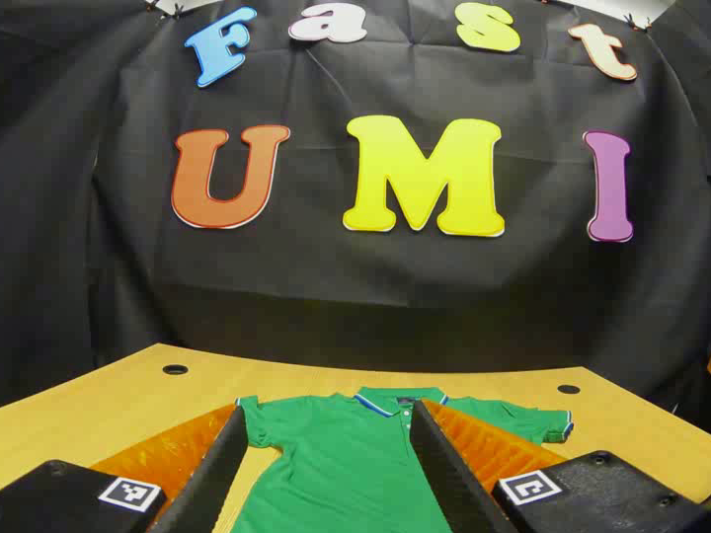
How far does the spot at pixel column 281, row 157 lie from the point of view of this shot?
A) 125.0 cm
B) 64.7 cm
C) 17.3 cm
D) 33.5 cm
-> B)
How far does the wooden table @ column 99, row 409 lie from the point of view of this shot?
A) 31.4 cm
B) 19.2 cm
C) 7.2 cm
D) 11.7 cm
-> A)
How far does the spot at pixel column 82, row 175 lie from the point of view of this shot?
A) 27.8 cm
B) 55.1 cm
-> B)
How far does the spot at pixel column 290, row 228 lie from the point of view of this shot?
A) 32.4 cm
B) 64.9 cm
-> B)
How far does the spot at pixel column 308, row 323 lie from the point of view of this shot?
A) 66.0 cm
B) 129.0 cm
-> A)
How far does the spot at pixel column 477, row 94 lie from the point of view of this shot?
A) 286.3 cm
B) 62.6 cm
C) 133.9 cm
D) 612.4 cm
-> B)
